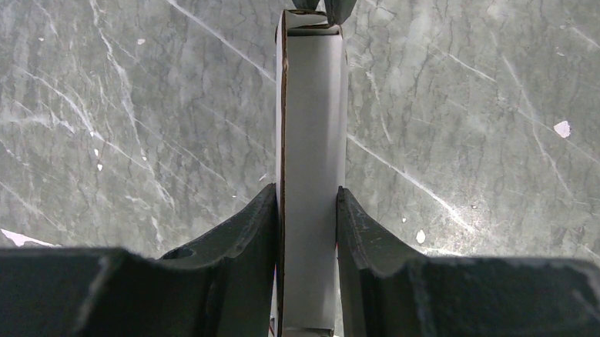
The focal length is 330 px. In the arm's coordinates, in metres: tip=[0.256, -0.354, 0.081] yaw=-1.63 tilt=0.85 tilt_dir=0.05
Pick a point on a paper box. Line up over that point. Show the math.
Paper box: pixel (311, 58)
Spot straight below the gripper: (309, 193)
Gap right in the picture ≈ 0.003 m
Gap up in the picture ≈ 0.055 m
Picture right, in the arm's axes = (cos(yaw), sin(yaw)) = (cos(-1.63), sin(-1.63)) = (-0.059, -0.998)
Picture up, in the arm's axes = (-sin(yaw), cos(yaw)) = (0.998, -0.059)
Move = gap right * picture right + gap up * picture up = 0.003 * (-0.059, -0.998) + 0.055 * (0.998, -0.059) = (0.055, -0.006) m
Goal = tip + move = (0.256, -0.354) + (0.055, -0.006) = (0.311, -0.360) m
Distance to move = sqrt(0.055^2 + (-0.006)^2) = 0.055 m
Lined up already (within 0.02 m)? 0.055 >= 0.02, so no
